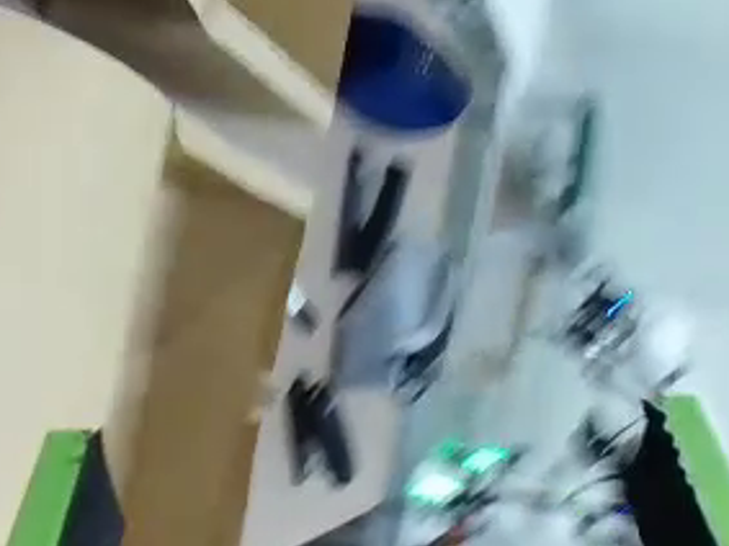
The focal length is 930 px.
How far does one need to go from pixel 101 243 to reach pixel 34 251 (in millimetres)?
38

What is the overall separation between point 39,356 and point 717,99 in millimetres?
3632

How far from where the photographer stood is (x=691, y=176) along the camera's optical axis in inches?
138.99

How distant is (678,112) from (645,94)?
15.6 centimetres

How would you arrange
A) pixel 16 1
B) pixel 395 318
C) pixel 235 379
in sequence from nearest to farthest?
pixel 16 1
pixel 235 379
pixel 395 318

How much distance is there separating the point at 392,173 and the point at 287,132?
0.721 feet

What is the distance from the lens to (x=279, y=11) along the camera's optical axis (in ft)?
1.81

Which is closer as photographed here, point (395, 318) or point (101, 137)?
point (101, 137)

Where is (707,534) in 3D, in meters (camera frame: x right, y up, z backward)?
(0.044, -0.034, -0.111)

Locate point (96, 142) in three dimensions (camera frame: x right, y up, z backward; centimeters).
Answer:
(-9.6, 4.6, -32.2)

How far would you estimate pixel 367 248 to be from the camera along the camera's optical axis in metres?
0.88

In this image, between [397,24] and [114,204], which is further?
[397,24]

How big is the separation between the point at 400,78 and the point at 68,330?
547 millimetres

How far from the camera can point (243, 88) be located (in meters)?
0.47

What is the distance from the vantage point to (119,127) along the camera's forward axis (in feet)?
1.09

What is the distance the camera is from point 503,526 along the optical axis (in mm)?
2664

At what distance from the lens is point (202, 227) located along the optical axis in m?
0.55

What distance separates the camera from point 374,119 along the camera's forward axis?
863 mm

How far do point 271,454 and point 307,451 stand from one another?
0.08 m

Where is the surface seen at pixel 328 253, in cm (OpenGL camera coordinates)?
(-3.2, 1.7, -82.2)

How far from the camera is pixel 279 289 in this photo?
532mm

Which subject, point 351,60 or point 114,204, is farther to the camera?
point 351,60

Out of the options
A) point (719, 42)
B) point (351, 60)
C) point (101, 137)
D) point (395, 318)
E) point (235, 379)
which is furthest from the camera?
point (719, 42)
